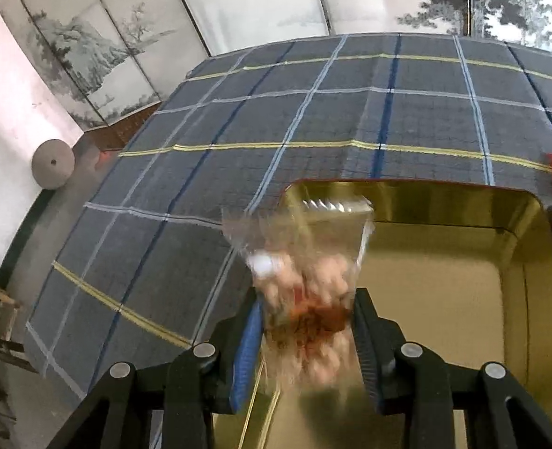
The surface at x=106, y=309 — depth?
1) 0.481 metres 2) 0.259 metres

2

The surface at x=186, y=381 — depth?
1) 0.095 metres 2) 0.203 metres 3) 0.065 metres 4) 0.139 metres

3

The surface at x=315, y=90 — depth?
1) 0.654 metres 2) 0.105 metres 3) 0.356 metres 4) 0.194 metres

3

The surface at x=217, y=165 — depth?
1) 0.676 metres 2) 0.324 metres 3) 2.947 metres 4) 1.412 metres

2

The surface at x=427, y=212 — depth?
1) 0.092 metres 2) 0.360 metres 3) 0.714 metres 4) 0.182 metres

4

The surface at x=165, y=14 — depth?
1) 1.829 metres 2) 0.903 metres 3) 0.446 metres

2

